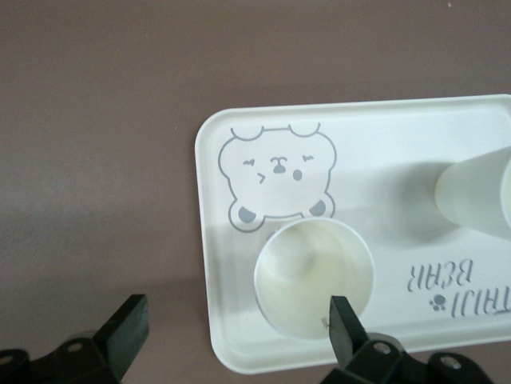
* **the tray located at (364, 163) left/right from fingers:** 10.5 centimeters to the right.
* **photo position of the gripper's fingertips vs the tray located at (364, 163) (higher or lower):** Lower.
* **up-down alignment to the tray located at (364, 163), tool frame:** 8.1 centimeters up.
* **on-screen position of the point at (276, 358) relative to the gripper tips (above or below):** Below.
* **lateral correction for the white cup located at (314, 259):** Right.
